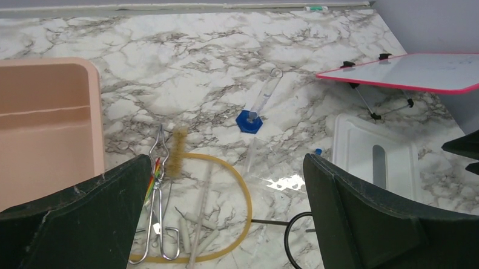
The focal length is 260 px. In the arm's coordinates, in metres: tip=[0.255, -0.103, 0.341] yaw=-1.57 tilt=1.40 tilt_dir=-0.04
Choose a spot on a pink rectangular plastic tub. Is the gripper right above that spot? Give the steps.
Pink rectangular plastic tub: at (41, 103)
Spot straight below the gripper: (185, 235)
Error right in the picture: about -0.242 m
Error up in the picture: about 0.175 m
Picture right, in the arm's axes = (cos(yaw), sin(yaw)) = (cos(-1.57), sin(-1.57)) = (0.001, -1.000)
Picture up, in the arm's axes = (-sin(yaw), cos(yaw)) = (1.000, 0.001)
Move = error right * picture right + error up * picture up = -0.242 * (0.001, -1.000) + 0.175 * (1.000, 0.001) = (0.175, 0.242) m
Target = tip + move = (0.255, -0.103) + (0.175, 0.242) = (0.430, 0.139) m
Length of the move = sqrt(0.175^2 + 0.242^2) = 0.299 m
Lined up (within 0.02 m)? 0.299 >= 0.02, so no
